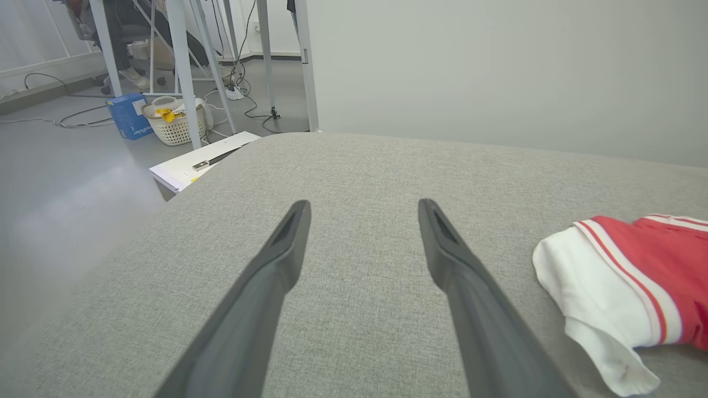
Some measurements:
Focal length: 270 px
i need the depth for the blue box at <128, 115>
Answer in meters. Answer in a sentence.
Looking through the camera, the blue box at <128, 115> is about 1.171 m away.

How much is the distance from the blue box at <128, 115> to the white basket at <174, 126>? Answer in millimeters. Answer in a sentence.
The Euclidean distance from the blue box at <128, 115> to the white basket at <174, 126> measures 281 mm.

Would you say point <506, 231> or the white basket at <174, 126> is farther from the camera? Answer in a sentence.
Ranking point <506, 231> and the white basket at <174, 126> by depth, the farther comes out as the white basket at <174, 126>.

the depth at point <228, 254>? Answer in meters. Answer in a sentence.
Point <228, 254> has a depth from the camera of 0.234 m.

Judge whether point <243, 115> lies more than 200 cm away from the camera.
no

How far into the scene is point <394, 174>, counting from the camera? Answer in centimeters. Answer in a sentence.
Relative to the camera, point <394, 174> sits at a depth of 32.1 cm.

